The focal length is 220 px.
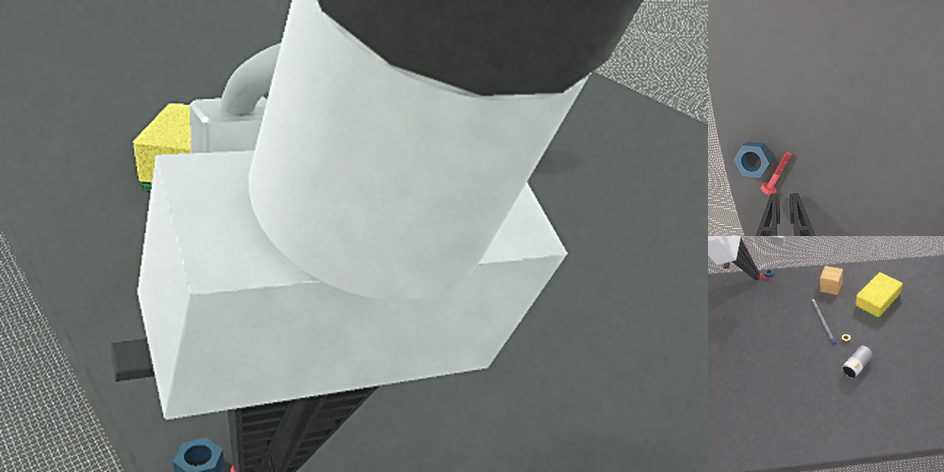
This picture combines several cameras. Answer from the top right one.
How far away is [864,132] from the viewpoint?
0.131m

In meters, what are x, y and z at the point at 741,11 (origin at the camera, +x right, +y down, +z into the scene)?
(-0.052, -0.069, 0.120)

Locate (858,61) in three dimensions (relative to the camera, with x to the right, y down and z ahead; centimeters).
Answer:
(2.0, -3.4, 12.7)

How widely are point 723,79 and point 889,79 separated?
10.3 centimetres

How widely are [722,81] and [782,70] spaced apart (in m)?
0.039

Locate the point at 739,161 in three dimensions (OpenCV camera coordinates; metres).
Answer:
(-0.051, 0.026, 0.120)

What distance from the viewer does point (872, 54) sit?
12.7 cm

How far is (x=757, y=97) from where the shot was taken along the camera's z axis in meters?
0.126

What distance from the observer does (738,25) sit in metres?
0.121

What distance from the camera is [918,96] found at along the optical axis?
131 millimetres

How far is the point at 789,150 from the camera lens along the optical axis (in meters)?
0.131

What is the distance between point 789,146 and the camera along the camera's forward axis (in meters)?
0.130

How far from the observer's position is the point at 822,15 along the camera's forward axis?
12.3 centimetres

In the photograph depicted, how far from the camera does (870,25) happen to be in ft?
0.409

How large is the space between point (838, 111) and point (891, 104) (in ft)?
0.108
